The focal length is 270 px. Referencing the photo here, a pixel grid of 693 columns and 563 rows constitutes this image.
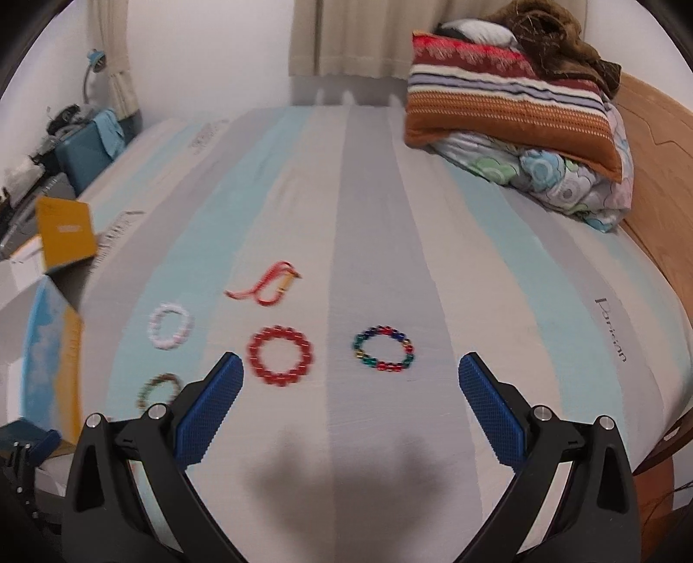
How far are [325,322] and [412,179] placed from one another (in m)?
0.444

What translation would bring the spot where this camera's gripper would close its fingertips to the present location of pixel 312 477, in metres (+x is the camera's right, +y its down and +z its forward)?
(-0.040, 0.148, 0.072)

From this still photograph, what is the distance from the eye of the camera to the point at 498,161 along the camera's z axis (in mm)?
622

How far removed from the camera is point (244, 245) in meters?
0.405

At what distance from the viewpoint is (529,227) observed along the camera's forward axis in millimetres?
509

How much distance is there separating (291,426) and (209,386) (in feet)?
0.618

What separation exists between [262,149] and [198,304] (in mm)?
551

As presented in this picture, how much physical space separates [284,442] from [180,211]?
499 mm

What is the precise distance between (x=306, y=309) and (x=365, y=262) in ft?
0.390

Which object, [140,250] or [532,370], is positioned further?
[140,250]

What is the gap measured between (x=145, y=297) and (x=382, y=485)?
0.401m

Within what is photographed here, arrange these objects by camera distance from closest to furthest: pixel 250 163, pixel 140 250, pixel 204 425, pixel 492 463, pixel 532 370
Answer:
pixel 204 425 → pixel 492 463 → pixel 532 370 → pixel 140 250 → pixel 250 163

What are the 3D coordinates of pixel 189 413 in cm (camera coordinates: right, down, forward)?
(-5.1, 4.1, 6.4)

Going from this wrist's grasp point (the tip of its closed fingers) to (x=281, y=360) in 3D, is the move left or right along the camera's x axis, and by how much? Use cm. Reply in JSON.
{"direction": "left", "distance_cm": 8.1}

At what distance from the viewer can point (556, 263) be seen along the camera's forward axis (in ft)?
1.395

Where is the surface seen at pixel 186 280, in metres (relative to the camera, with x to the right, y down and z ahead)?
(-0.250, -0.003, 0.344)

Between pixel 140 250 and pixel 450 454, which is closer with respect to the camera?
pixel 450 454

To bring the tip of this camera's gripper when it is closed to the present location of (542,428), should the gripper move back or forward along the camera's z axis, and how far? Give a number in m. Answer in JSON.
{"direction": "back", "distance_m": 0.074}

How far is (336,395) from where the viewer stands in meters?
0.260

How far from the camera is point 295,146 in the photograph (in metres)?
0.688

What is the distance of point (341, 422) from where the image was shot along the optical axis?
0.242 meters

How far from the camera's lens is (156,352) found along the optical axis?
0.262 m

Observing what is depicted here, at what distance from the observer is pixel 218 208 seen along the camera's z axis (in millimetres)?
479

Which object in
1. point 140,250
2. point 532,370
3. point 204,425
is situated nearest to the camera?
point 204,425

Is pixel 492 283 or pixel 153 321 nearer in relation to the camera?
pixel 153 321

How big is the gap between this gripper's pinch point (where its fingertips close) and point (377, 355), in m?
0.172

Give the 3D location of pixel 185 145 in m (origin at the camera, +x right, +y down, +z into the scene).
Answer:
(-0.602, -0.491, 0.722)
